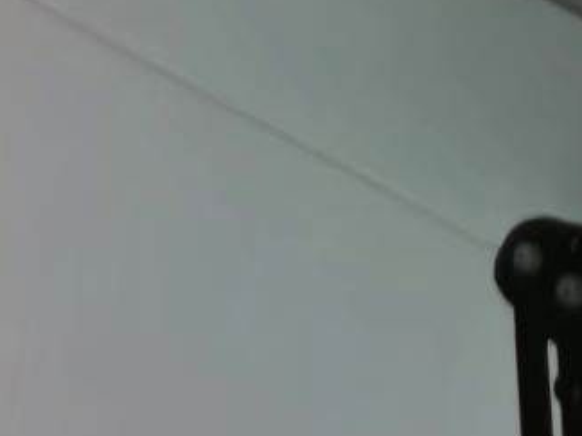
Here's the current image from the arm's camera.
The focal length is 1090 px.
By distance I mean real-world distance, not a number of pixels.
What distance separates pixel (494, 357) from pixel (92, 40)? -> Around 12.8 in, point to point.
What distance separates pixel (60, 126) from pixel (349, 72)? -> Around 9.3 in, point to point.
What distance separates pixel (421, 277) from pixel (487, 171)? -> Around 5.4 in, point to point.
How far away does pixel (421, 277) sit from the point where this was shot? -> I'd estimate 26.7 in.
